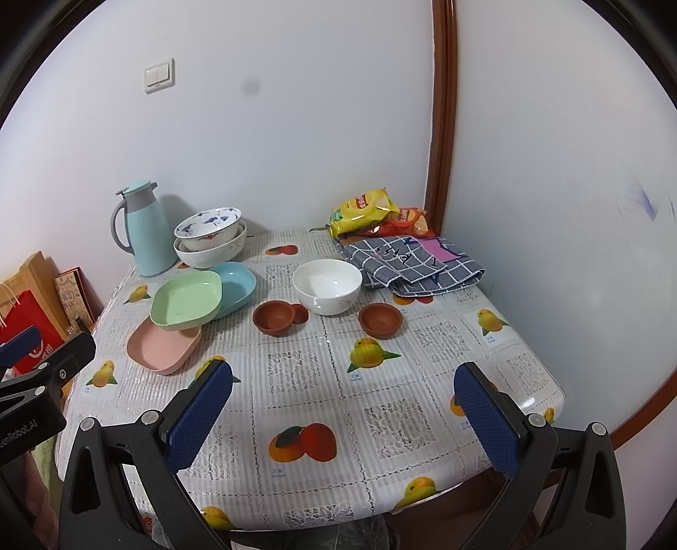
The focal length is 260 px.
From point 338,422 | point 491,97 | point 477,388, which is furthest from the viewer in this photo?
point 491,97

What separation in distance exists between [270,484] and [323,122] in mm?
761

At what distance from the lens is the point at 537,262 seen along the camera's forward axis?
455 mm

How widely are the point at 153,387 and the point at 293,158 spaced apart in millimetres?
621

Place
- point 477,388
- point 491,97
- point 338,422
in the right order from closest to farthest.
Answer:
1. point 477,388
2. point 338,422
3. point 491,97

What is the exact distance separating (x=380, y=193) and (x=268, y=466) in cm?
62.6

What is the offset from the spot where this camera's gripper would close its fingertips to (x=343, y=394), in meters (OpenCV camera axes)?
(-0.001, 0.107, 0.205)

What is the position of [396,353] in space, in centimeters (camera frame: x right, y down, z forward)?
(8.1, 10.2, 39.1)

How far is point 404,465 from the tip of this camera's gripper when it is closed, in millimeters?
223

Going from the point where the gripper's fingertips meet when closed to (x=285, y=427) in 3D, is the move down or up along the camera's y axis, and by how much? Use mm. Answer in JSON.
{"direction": "down", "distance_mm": 138}

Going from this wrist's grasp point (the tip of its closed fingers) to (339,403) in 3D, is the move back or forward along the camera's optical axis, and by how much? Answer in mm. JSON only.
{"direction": "forward", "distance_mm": 192}

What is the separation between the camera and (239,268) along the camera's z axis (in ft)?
1.704

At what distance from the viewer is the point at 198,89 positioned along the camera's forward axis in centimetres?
43.4

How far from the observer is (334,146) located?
0.640 m

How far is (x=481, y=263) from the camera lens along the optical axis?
65.6 centimetres

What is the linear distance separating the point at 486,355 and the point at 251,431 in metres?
0.372

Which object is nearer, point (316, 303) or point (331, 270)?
point (316, 303)

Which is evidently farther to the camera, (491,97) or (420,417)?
(491,97)

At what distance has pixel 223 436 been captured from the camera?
0.268 metres

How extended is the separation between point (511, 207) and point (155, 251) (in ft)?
2.876

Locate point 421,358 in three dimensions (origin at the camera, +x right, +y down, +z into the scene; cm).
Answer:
(12.0, 10.9, 38.1)

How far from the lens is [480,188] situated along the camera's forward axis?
59.5 cm

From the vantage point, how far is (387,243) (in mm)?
574

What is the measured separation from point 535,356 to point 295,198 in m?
0.696

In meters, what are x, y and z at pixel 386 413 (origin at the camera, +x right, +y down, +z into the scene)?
(0.056, 0.163, 0.310)

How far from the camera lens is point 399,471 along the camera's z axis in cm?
24.5

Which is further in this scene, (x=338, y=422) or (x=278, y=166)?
(x=278, y=166)
